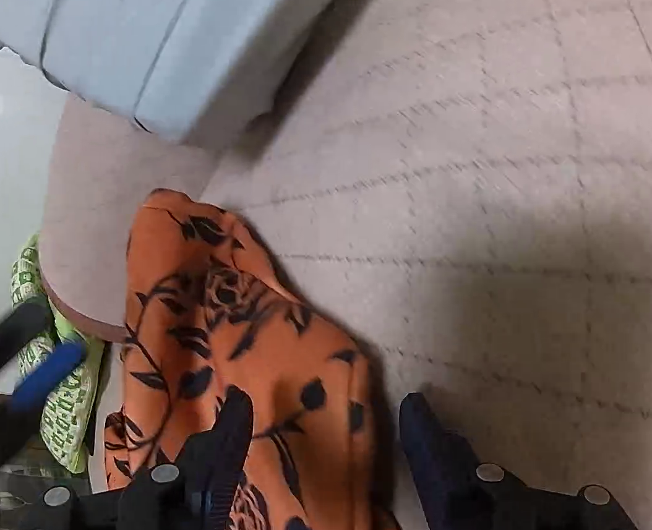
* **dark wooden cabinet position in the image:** can't see any dark wooden cabinet
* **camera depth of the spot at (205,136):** 0.24 m
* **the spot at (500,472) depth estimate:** 0.07 m
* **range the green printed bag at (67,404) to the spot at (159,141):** 0.58 m
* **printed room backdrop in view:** N
